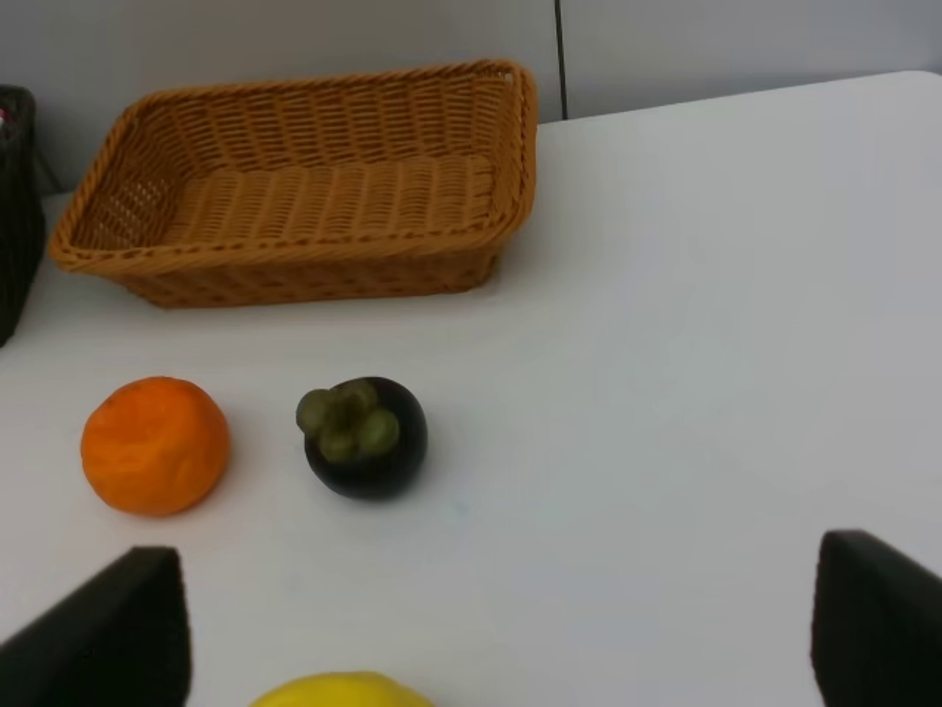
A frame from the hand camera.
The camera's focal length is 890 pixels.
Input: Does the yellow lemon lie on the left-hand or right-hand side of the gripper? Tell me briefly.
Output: The yellow lemon lies to the gripper's left.
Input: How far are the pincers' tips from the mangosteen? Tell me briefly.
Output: Straight-line range from the fingertips to the mangosteen: 308 mm.
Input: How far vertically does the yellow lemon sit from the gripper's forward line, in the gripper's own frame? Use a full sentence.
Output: Looking through the wrist camera, the vertical separation between the gripper's forward line and the yellow lemon is 176 mm down.
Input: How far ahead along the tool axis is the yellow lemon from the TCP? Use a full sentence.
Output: Moving straight along its axis, the tool tip reaches the level of the yellow lemon after 172 mm.
